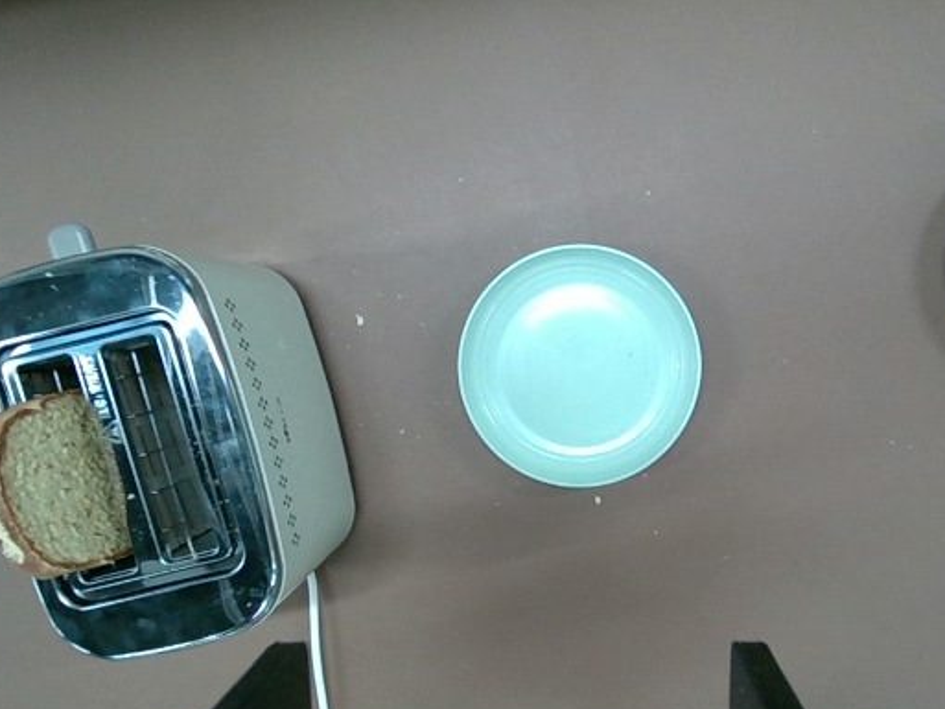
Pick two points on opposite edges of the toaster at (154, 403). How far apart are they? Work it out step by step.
True size ≈ 24.5 cm
Opposite edges: (104, 249), (230, 634)
Size in pixels = √((230 - 104)² + (634 - 249)²) = 405 px
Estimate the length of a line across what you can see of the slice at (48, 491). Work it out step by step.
True size ≈ 10.2 cm
Opposite edges: (24, 401), (71, 572)
Size in pixels = √((71 - 24)² + (572 - 401)²) = 177 px
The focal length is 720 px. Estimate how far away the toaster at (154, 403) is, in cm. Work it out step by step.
Depth = focal length · true size / size in pixels = 720 · 24.5 / 405 = 43.6 cm
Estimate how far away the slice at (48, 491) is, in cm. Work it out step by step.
Depth = focal length · true size / size in pixels = 720 · 10.2 / 177 = 41.5 cm
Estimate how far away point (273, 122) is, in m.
0.587
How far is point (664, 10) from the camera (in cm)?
58.1
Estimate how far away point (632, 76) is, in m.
0.586
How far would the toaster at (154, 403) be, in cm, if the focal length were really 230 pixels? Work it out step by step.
Depth = focal length · true size / size in pixels = 230 · 24.5 / 405 = 13.9 cm
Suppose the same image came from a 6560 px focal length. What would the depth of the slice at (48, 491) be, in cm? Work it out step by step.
Depth = focal length · true size / size in pixels = 6560 · 10.2 / 177 = 378.0 cm
